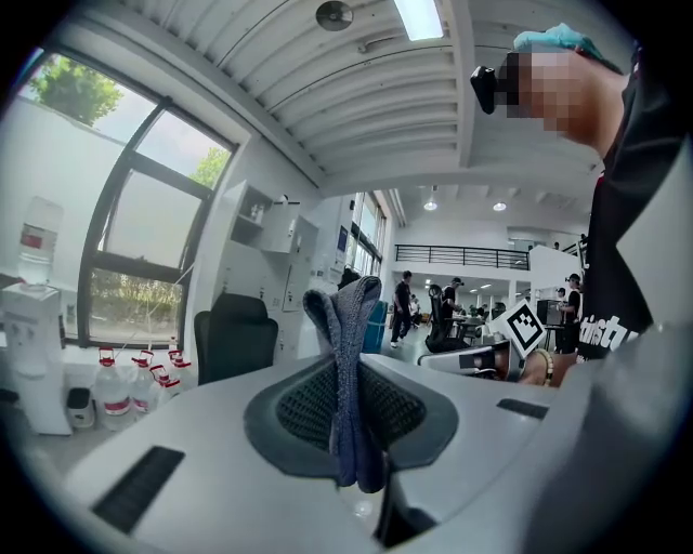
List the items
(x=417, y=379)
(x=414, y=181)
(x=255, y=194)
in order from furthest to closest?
(x=414, y=181) → (x=255, y=194) → (x=417, y=379)

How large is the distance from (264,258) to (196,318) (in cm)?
65.2

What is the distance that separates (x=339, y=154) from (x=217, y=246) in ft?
6.18

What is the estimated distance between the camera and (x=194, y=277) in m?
1.17

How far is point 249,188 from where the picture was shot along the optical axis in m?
1.06

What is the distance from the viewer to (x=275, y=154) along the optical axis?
164.3cm

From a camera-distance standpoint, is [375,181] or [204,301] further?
[375,181]

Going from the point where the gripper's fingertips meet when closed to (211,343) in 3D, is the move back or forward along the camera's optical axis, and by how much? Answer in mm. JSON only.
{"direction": "forward", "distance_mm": 669}

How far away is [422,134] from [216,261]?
2.27 metres

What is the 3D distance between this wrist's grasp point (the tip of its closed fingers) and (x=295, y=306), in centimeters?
156.3

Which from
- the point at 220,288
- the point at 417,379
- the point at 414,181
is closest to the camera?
the point at 417,379

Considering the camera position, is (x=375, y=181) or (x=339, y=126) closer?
(x=339, y=126)

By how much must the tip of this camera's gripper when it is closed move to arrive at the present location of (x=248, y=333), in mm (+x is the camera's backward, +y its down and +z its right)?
(-845, 331, -637)

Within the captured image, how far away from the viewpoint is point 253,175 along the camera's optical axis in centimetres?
146.9

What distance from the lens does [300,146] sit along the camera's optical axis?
5.959 feet

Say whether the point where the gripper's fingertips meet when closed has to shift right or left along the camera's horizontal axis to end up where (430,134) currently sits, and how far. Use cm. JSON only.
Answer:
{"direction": "right", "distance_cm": 90.8}

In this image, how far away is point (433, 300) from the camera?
200.7 cm

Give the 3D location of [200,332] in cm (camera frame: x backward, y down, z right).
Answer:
(-75.9, 34.0, -84.8)

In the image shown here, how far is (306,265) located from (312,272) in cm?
13.2

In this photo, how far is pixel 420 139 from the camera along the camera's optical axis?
1.41 m

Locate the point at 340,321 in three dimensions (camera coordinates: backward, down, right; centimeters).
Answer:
(-10.3, 3.0, -0.3)

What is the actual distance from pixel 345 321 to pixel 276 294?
1.40 m

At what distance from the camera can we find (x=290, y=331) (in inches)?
60.56

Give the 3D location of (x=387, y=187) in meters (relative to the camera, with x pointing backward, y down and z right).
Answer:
(-2.009, -1.167, 0.561)

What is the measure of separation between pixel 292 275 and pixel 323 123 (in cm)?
173.5

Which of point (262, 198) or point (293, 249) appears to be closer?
point (262, 198)

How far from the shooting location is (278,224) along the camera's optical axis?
1.21 m
